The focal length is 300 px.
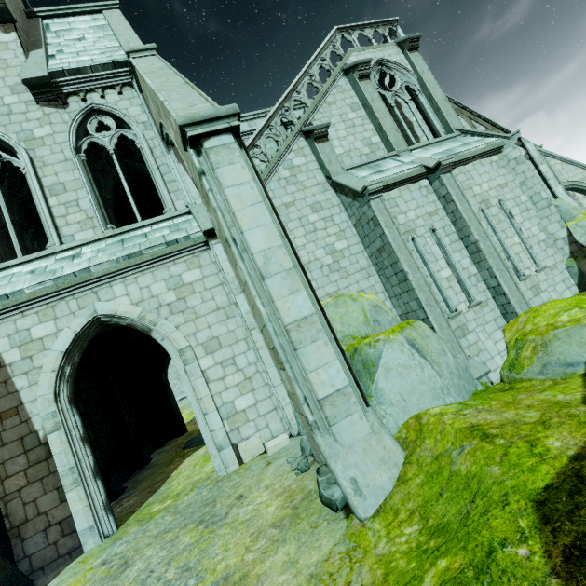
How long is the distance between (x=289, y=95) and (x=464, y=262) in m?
9.29

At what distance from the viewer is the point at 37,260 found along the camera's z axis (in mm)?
8080

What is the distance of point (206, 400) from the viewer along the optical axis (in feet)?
24.5

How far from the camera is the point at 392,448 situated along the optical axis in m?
3.78

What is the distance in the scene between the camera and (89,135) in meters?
10.4

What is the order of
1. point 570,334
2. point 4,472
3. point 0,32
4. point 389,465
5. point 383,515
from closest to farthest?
point 383,515
point 389,465
point 570,334
point 4,472
point 0,32

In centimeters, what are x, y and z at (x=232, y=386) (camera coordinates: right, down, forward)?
(-157, 241, 774)

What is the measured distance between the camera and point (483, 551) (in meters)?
1.89

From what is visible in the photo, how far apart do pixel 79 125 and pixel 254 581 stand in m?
12.1

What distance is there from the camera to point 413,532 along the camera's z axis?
2.79 metres

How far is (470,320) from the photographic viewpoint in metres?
10.0

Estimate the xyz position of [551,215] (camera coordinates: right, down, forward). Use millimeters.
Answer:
(10040, -3015, 11538)

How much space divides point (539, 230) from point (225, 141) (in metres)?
12.8

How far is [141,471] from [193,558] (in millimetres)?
9807

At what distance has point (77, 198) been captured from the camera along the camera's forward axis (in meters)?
8.83

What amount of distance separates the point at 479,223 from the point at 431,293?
344 centimetres

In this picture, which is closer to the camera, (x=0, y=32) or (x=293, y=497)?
(x=293, y=497)

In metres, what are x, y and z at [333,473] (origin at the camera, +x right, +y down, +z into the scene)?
(0.51, 2.23, 3.67)

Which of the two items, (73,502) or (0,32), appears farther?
(0,32)

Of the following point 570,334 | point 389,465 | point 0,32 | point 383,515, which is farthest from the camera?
point 0,32

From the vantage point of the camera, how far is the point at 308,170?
11.4 meters

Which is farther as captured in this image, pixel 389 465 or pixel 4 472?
pixel 4 472

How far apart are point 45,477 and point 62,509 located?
79 centimetres
